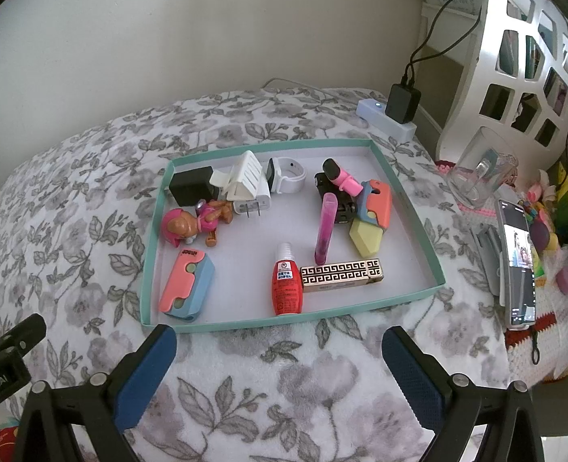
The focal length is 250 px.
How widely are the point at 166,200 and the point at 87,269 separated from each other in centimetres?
14.5

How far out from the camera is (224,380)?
0.606ft

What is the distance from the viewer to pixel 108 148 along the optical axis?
0.417m

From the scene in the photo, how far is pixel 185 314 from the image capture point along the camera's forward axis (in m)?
0.201

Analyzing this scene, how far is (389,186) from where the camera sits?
0.935 feet

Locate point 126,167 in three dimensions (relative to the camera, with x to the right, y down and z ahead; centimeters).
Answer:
(-27.5, -11.8, 36.5)

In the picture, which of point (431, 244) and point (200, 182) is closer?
point (431, 244)

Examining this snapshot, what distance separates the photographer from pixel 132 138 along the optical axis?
424 mm

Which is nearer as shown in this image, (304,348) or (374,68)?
(304,348)

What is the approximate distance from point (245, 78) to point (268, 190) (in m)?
0.407

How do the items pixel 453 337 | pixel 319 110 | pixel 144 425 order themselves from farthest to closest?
pixel 319 110, pixel 453 337, pixel 144 425

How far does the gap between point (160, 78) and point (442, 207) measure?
650 millimetres

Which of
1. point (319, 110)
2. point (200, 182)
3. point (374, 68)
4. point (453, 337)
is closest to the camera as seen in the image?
point (453, 337)

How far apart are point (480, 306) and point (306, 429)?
234mm

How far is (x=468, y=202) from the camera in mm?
316

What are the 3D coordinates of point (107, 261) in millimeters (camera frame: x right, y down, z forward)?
(-224, 33, 258)

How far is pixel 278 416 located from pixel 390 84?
2.327 ft

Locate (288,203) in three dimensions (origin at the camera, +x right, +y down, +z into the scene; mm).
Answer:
(6, -33, 296)

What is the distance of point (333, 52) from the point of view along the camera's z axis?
0.472 metres

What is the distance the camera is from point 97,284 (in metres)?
0.239

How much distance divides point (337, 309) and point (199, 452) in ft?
0.591

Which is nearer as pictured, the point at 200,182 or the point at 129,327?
the point at 129,327

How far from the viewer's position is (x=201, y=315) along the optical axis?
21.9 centimetres
